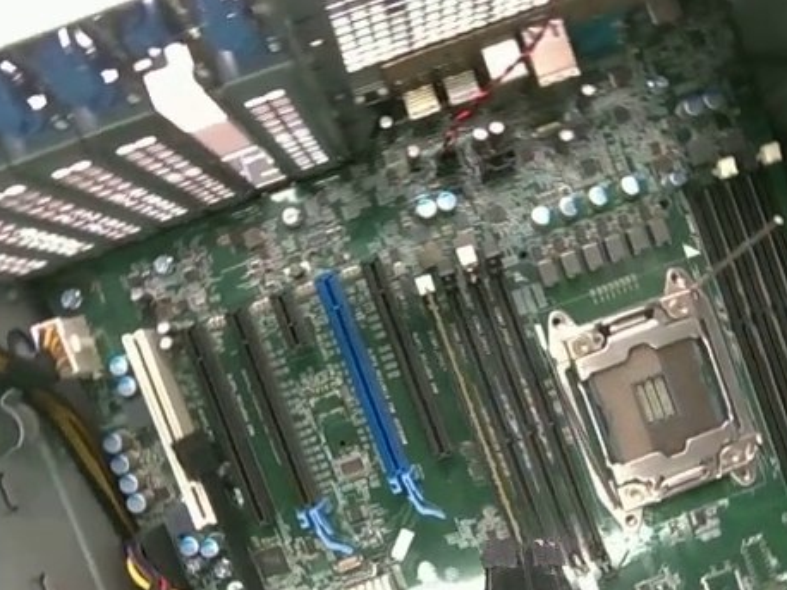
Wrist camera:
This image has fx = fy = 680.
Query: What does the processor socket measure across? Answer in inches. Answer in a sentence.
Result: The width across the processor socket works out to 3.0 inches.
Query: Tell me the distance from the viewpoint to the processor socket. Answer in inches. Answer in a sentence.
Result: The processor socket appears at a camera distance of 11.8 inches.
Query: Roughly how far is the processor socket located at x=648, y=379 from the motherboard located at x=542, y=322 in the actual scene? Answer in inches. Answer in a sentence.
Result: In the real scene, the processor socket located at x=648, y=379 and the motherboard located at x=542, y=322 are separated by 2.1 inches, point to point.
